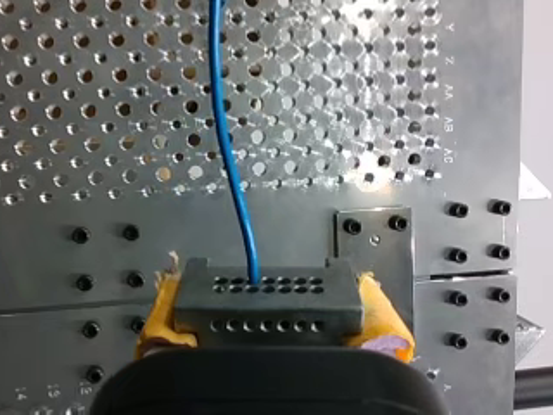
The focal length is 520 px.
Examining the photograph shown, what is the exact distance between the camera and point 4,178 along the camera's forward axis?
1.003ft

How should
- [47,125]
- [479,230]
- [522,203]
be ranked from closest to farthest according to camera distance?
[47,125] < [479,230] < [522,203]

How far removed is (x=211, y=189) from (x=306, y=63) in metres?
0.10

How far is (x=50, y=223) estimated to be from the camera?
31.3cm

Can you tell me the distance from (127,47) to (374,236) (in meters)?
0.19

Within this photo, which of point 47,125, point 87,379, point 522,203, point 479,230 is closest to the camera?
point 47,125

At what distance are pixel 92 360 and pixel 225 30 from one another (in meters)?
0.22

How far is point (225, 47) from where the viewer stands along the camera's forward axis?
0.31 meters

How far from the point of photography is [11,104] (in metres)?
0.30

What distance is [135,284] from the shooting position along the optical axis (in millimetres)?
322

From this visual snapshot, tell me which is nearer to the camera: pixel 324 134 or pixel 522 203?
pixel 324 134

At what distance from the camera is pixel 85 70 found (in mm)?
305

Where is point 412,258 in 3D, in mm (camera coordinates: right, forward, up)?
(88, 342, -33)

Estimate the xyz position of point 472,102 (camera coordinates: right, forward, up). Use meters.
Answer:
(0.125, 0.340, 0.067)

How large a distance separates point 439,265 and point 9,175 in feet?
0.91

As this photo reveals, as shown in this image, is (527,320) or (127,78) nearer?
(127,78)

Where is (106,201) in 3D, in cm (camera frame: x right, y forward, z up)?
(-10.4, 31.6, 0.4)

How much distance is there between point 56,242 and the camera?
314mm

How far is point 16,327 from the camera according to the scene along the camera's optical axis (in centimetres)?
31.7

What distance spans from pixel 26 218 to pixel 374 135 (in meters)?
0.22

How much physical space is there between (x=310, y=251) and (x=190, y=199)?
84mm

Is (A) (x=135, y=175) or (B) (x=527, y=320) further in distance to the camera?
(B) (x=527, y=320)

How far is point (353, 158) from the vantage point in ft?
1.10
